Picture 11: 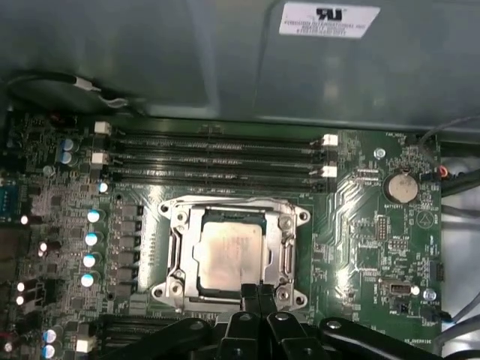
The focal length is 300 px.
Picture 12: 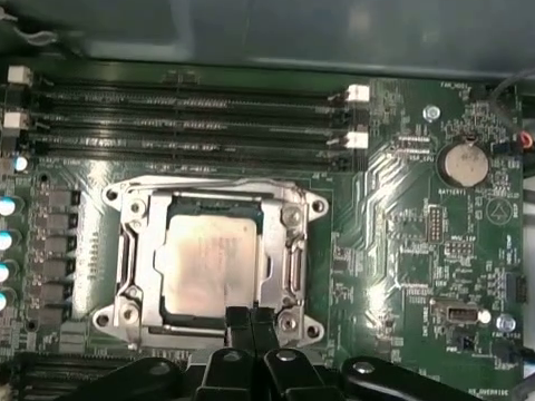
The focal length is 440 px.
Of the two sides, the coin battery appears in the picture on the right.
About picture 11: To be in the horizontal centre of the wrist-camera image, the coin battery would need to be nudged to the left.
